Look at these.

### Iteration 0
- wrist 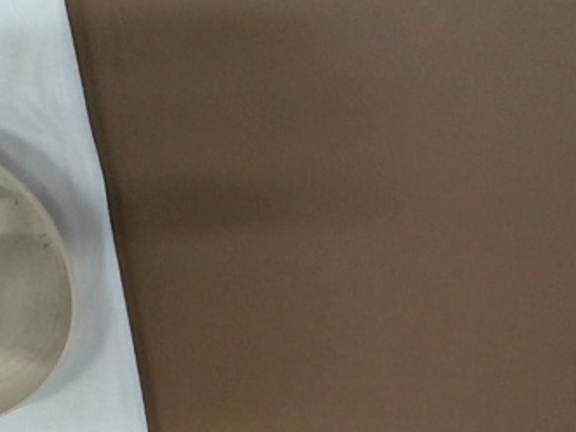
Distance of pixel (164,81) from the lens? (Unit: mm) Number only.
447
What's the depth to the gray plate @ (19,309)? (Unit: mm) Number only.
490

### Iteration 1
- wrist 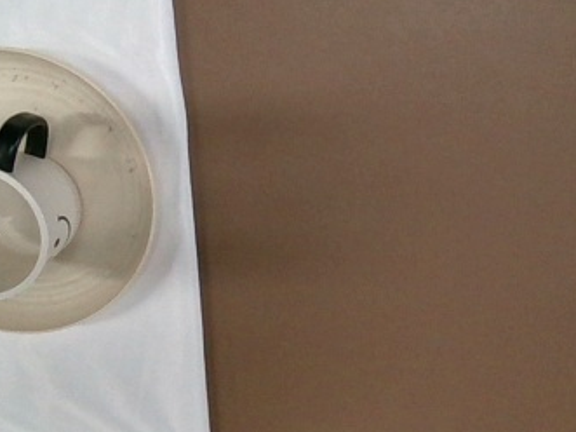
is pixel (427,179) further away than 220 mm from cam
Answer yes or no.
yes

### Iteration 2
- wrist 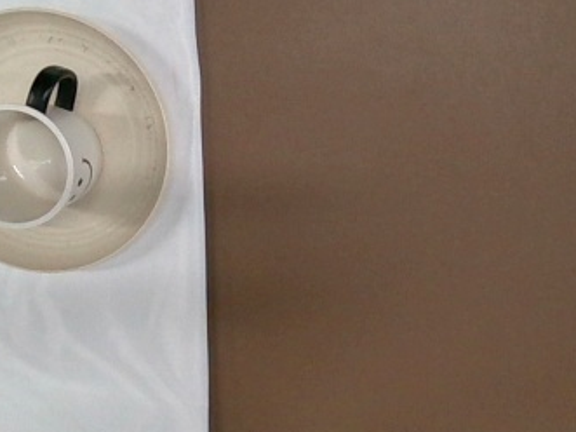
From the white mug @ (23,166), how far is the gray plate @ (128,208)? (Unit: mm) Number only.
100
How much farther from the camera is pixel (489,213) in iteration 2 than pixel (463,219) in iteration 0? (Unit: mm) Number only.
125
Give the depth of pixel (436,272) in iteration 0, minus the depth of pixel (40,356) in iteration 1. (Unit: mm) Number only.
-99
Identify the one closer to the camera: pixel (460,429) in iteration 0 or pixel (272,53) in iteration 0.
pixel (272,53) in iteration 0
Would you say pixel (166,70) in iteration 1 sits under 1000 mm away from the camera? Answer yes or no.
yes
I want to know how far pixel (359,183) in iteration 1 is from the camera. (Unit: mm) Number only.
542
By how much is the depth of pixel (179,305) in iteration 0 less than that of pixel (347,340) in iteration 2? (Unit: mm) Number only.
134
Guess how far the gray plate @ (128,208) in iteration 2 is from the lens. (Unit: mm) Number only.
611
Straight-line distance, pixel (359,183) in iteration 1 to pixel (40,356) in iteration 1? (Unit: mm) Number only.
311
